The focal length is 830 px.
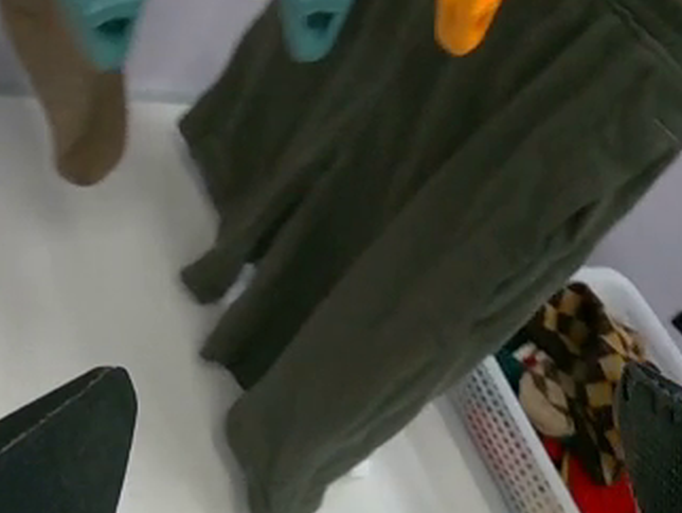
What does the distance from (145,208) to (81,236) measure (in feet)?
0.241

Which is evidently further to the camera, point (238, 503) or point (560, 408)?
point (560, 408)

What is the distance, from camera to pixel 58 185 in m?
0.752

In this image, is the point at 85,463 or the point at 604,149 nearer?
the point at 85,463

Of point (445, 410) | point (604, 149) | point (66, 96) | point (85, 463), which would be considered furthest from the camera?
point (445, 410)

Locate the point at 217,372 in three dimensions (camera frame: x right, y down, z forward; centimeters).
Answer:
(-10.5, 9.9, 70.7)

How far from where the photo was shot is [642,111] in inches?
14.98

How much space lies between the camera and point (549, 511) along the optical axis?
0.682 metres

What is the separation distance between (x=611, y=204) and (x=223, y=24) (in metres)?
0.564

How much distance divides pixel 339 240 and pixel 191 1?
356mm

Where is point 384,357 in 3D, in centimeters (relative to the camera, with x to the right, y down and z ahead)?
(2.6, 6.1, 50.1)

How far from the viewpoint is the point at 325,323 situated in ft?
1.787

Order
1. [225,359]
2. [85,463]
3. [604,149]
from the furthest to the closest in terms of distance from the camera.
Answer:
[225,359] → [604,149] → [85,463]

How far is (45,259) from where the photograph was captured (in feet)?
2.285

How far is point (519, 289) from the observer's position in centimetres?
43.9

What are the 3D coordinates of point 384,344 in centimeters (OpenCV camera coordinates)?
(2.6, 5.3, 50.0)

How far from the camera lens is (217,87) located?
2.551 ft

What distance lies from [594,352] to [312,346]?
13.99 inches

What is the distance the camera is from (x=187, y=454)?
647 mm

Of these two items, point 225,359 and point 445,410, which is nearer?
point 225,359

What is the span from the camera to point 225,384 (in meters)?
0.702

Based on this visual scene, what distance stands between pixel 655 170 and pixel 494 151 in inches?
3.62

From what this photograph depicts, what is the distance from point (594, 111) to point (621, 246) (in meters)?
0.685
